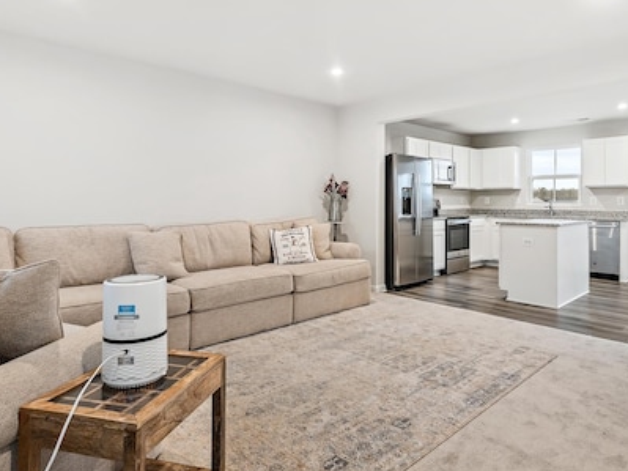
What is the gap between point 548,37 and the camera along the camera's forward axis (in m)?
3.45

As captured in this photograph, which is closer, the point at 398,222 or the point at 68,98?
the point at 68,98

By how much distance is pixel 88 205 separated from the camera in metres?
3.91

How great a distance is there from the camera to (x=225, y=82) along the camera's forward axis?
15.7 feet

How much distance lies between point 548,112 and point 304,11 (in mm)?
4401

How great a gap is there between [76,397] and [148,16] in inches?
110

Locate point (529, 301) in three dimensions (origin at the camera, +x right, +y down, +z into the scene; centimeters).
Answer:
(235, 71, 480)

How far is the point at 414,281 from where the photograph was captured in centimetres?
588

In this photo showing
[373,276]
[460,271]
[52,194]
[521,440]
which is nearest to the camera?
[521,440]

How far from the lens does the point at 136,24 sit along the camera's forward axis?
3.27 m

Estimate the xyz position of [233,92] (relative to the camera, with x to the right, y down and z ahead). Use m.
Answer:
(-0.89, -1.59, 4.86)

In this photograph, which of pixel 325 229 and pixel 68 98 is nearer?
pixel 68 98

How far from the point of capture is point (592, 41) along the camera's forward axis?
11.6 ft

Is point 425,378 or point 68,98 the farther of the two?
point 68,98

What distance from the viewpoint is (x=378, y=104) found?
214 inches

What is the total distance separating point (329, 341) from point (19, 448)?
2.59 metres

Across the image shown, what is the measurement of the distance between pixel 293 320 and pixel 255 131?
227cm

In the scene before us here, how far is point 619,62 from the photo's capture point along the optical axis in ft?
11.6

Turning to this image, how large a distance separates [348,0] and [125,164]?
8.17ft

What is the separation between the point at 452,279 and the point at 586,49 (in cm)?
355

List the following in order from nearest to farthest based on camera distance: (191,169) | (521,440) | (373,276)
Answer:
(521,440) < (191,169) < (373,276)

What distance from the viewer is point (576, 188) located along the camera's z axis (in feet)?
22.8

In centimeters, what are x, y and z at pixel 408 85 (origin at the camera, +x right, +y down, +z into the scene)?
(108, -171, 496)
